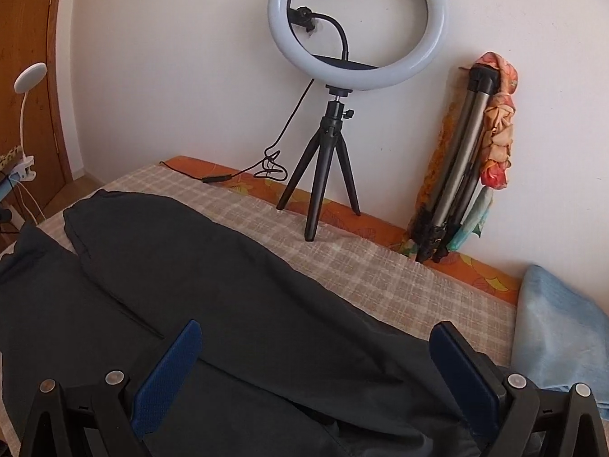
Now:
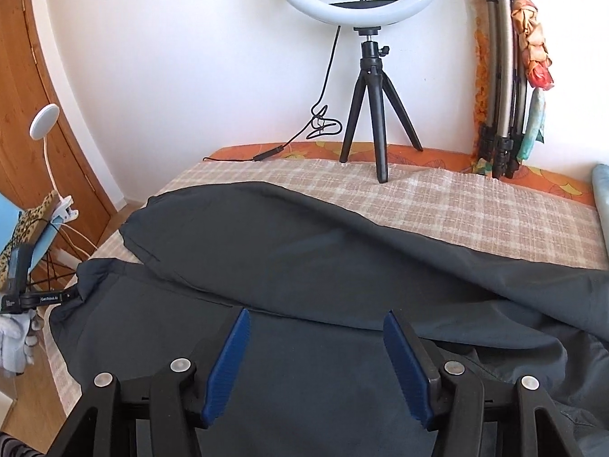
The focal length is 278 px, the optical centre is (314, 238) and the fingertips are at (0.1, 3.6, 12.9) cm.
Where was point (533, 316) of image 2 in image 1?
[408, 405]
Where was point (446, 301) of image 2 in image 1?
[326, 372]
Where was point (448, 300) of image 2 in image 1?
[328, 371]
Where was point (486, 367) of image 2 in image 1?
[340, 441]
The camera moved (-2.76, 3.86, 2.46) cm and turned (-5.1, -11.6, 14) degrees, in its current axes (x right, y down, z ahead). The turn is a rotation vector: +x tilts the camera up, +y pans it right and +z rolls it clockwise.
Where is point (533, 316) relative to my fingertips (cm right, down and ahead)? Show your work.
In image 1: (408, 405)
Lens distortion: too large to triangulate
Depth ≈ 17.9 cm
Right of the camera ≈ 19.1 cm
Down from the camera ≈ 6.8 cm
Offset = (right, down, depth) - fingertips = (19.1, 6.8, 17.9) - (0.1, 3.6, 12.9) = (19.0, 3.2, 5.0) cm
Would the fingertips close on that exact spot? no
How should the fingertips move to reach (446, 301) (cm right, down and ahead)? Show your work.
In image 1: (326, 372)
Lens distortion: too large to triangulate
Depth ≈ 21.6 cm
Right of the camera ≈ 11.4 cm
Down from the camera ≈ 5.4 cm
Offset = (right, down, depth) - fingertips = (11.4, 5.4, 21.6) - (0.1, 3.6, 12.9) = (11.3, 1.8, 8.7) cm
Would the fingertips close on that exact spot? no
